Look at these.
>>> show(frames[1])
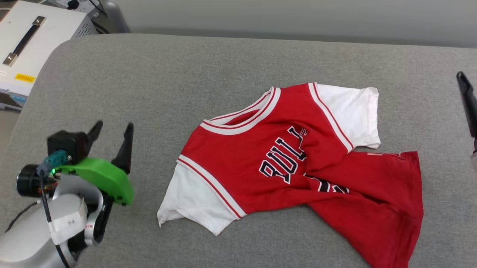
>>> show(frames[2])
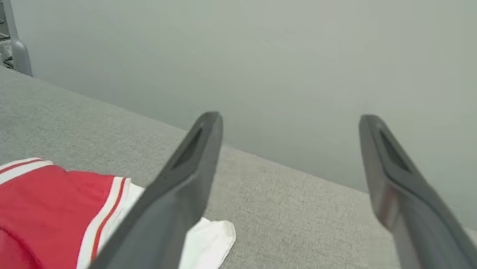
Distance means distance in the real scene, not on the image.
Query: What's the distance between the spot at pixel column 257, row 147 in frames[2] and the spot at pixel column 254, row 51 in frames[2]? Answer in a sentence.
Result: That's roughly 20.2 centimeters.
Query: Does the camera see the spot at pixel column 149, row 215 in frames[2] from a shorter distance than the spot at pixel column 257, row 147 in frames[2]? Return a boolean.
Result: True
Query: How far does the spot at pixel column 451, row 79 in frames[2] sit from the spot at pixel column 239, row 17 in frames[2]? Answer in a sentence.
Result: It's about 33.7 centimeters.
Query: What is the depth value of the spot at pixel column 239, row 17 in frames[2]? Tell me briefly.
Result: Looks like 55.0 centimeters.
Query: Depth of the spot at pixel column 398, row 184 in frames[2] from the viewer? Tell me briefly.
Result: Roughly 7.9 centimeters.
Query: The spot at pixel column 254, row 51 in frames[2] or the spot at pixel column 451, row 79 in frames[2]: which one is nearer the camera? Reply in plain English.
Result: Going with the spot at pixel column 451, row 79 in frames[2].
